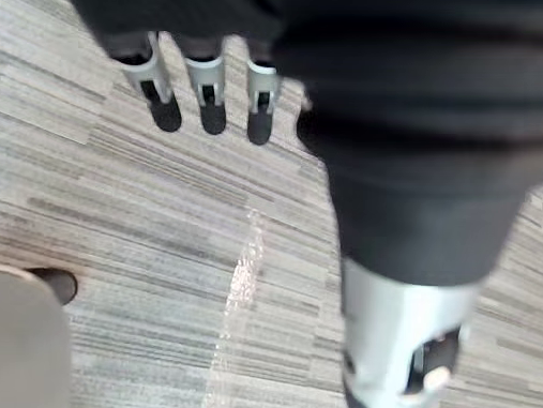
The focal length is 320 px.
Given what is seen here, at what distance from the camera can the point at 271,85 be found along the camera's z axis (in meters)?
0.122

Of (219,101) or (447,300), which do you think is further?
(219,101)

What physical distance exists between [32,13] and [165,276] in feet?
1.624

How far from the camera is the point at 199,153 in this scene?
611 millimetres

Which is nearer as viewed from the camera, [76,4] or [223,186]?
[76,4]

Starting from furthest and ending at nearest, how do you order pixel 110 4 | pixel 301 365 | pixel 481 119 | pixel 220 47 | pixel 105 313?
pixel 301 365
pixel 105 313
pixel 220 47
pixel 110 4
pixel 481 119

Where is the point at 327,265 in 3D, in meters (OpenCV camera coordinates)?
(0.119, 0.133, 0.710)

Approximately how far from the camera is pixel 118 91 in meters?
0.556

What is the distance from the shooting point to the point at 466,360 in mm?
853

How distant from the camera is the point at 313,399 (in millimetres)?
663

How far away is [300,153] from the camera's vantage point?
712mm

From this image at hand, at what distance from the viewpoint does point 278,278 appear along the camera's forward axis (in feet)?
2.154

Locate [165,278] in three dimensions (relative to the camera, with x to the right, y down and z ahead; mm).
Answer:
(-187, 132, 563)

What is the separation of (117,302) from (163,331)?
0.093 metres

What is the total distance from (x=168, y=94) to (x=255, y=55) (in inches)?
1.95

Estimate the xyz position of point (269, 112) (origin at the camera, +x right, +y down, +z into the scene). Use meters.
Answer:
(-0.001, -0.039, 0.137)

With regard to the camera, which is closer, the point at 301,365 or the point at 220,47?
the point at 220,47

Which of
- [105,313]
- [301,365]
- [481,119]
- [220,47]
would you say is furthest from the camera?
[301,365]

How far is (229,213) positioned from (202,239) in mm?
72

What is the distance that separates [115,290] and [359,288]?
1.817 feet

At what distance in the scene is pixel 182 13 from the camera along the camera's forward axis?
7.9 cm

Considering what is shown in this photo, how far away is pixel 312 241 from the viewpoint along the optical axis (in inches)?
27.56

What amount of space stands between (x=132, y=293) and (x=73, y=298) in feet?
0.283
